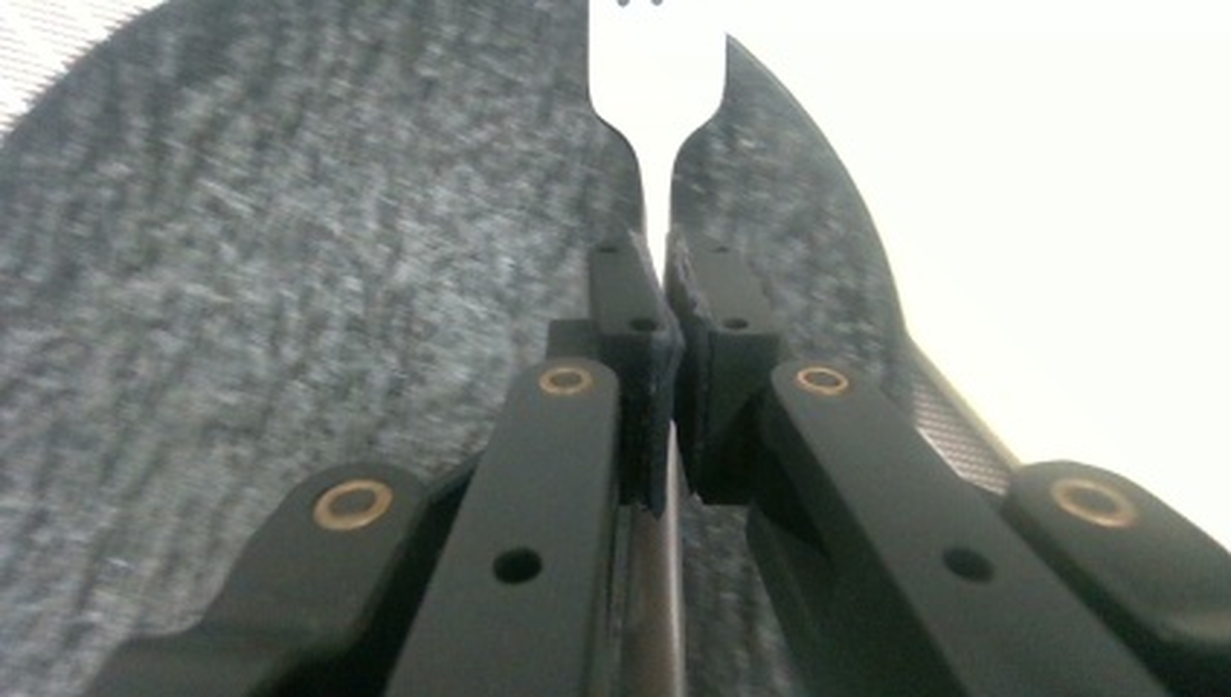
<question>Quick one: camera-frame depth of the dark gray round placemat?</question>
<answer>14.1cm.</answer>
